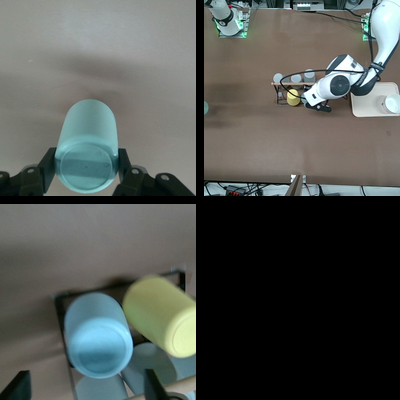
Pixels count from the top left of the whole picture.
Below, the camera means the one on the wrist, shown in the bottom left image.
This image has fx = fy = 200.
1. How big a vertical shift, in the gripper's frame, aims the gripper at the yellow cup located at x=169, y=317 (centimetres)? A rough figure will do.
4 centimeters up.
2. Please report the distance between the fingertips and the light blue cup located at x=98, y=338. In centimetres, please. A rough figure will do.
approx 3 centimeters
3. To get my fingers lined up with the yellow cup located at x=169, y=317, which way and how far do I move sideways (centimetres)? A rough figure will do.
Just about 8 centimeters right.
